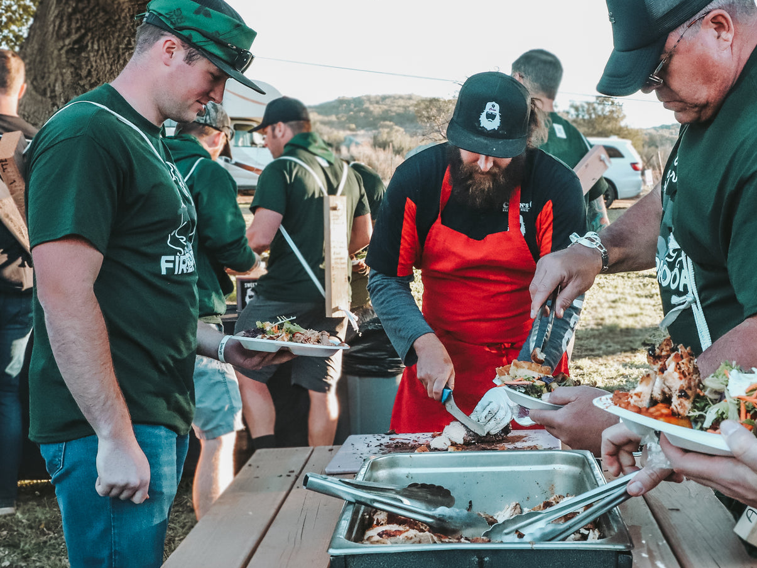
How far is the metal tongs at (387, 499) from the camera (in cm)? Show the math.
Endpoints: (307, 473), (485, 531)
Actual span: about 33.5 cm
Span in the image = sqrt((485 - 307)^2 + (531 - 473)^2) = 187 px
Focal length: about 720 px
Depth = focal length * actual span / span in the image = 720 * 33.5 / 187 = 129.0 cm
